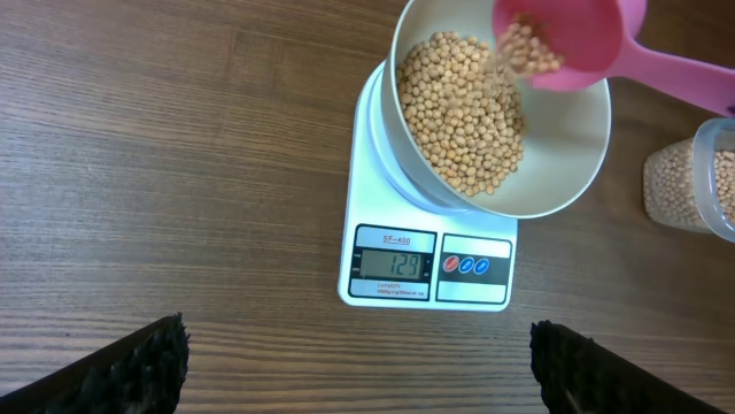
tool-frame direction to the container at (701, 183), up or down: Down.
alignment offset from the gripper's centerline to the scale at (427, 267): 47 mm right / 101 mm down.
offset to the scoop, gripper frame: 112 mm right / 62 mm up / 149 mm forward.
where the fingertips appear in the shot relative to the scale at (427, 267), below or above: Below.
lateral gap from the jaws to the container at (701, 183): 301 mm right.
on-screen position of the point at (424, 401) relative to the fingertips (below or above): Below.
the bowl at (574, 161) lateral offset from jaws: 149 mm right.
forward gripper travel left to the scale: 175 mm.
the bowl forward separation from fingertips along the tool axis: 185 mm.
